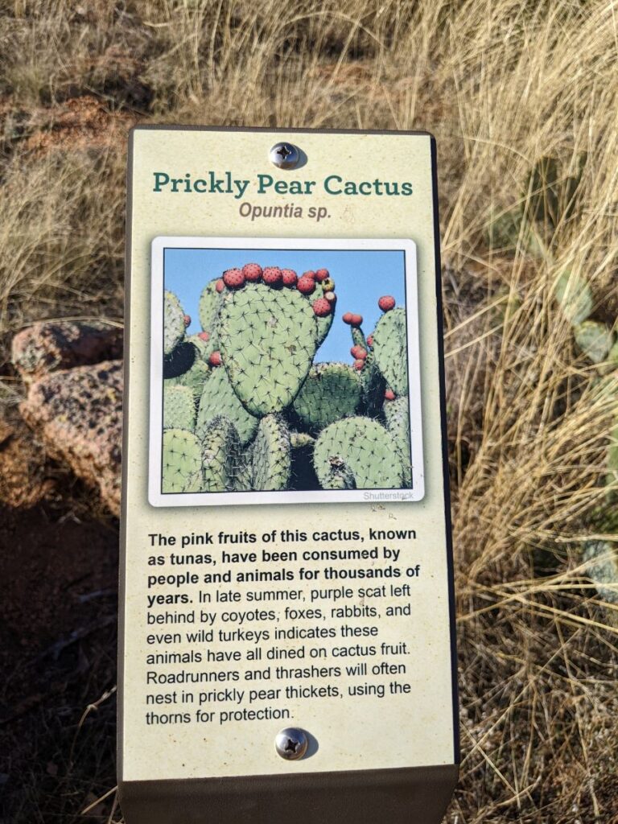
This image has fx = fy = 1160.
Which one is deeper in the image, the spot at pixel (x=326, y=327) or the small stone at pixel (x=63, y=346)? Format: JSON
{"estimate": "small stone at pixel (x=63, y=346)"}
Which one is deeper in the image, the reddish rock at pixel (x=82, y=422) or the spot at pixel (x=363, y=640)? Format: JSON
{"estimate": "reddish rock at pixel (x=82, y=422)"}
Which one is deeper in the image, the spot at pixel (x=246, y=510) or the spot at pixel (x=26, y=61)? Format: JSON
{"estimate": "spot at pixel (x=26, y=61)"}
